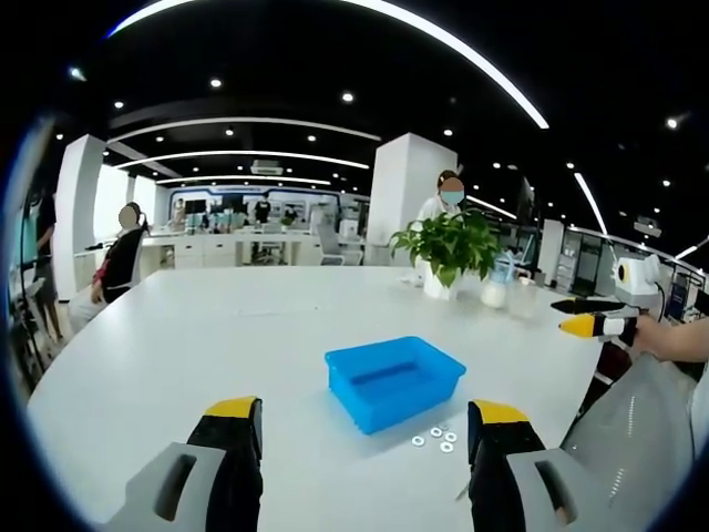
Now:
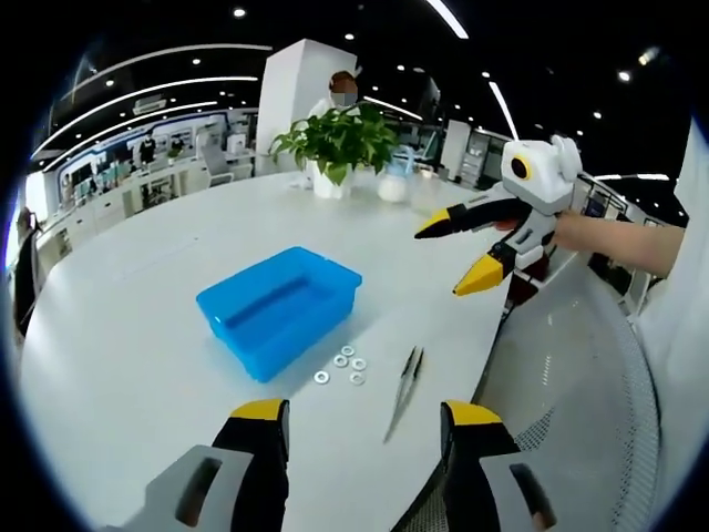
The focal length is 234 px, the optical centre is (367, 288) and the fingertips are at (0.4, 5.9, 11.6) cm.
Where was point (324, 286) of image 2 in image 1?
[430, 372]
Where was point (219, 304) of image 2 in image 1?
[346, 364]
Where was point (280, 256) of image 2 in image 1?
[399, 341]
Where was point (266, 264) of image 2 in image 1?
[387, 344]
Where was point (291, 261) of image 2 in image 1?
[407, 347]
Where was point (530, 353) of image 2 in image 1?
[590, 454]
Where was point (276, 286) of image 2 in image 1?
[391, 364]
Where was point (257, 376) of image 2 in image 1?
[364, 428]
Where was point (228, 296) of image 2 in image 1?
[354, 361]
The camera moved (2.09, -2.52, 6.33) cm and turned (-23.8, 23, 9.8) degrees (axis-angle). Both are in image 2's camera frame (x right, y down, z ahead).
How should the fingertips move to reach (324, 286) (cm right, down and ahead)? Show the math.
Same point in image 1: (430, 372)
Lens distortion: too large to triangulate
Depth ≈ 32.8 cm
Right of the camera = (x - centre x) × depth / focal length = (324 - 367) × 32.8 / 234 = -6.0 cm
Down from the camera = (y - centre y) × depth / focal length = (286 - 288) × 32.8 / 234 = -0.3 cm
Offset = (right, down, depth) - fingertips = (-6.0, -0.3, 32.8) - (0.4, 5.9, 11.6) = (-6.4, -6.2, 21.2) cm
Between the fingers? no
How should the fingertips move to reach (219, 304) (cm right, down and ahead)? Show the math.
Same point in image 1: (346, 364)
Lens distortion: too large to triangulate
Depth ≈ 24.0 cm
Right of the camera ≈ -17.7 cm
Down from the camera ≈ 1.8 cm
Offset = (right, down, depth) - fingertips = (-17.7, 1.8, 24.0) - (0.4, 5.9, 11.6) = (-18.1, -4.1, 12.4) cm
Between the fingers? no
